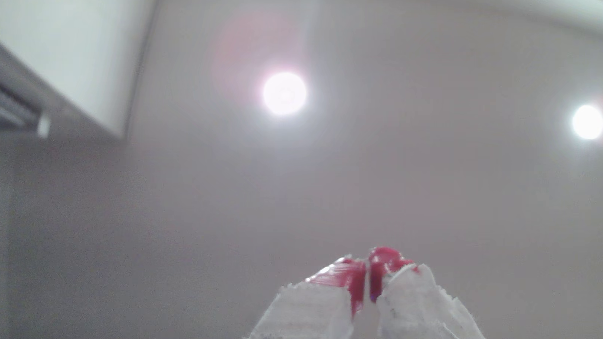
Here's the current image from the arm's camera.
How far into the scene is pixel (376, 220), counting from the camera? 32.1 inches
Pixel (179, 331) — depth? 31.0 inches
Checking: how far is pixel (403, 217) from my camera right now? 32.1 inches
